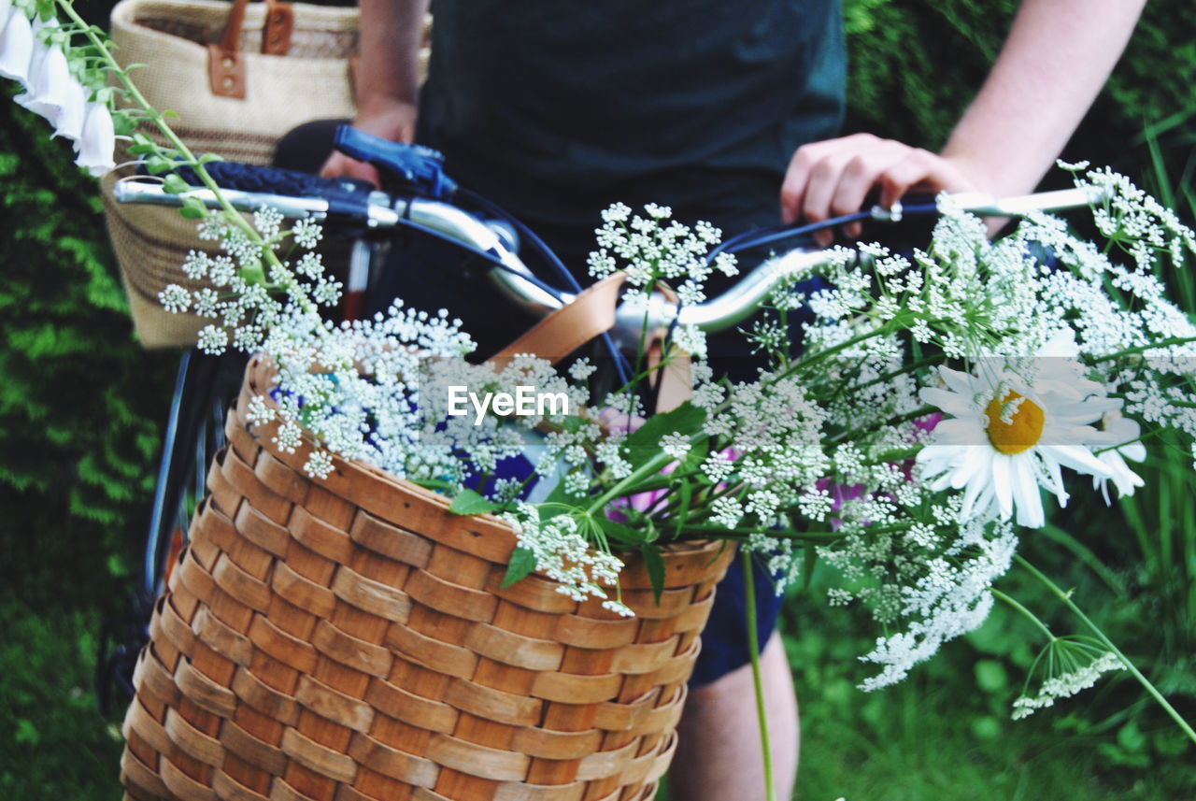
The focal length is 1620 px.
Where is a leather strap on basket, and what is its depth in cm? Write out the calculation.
Position in the image: (593, 325)
Edges: (546, 318), (691, 378)
Apparent span = √((691 − 546)² + (378 − 318)²) = 157 px
True span ≈ 8.9 cm
Distance = focal length × true span ÷ apparent span = 1620 × 8.9 ÷ 157 = 91.8 cm
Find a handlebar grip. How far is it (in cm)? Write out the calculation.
Position in the image: (289, 183)
Edges: (178, 168), (367, 197)
Apparent span = √((367 − 178)² + (197 − 168)²) = 191 px
True span ≈ 12.1 cm
Distance = focal length × true span ÷ apparent span = 1620 × 12.1 ÷ 191 = 102.6 cm
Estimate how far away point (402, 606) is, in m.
0.837
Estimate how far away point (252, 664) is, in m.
0.873
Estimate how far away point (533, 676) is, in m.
0.842
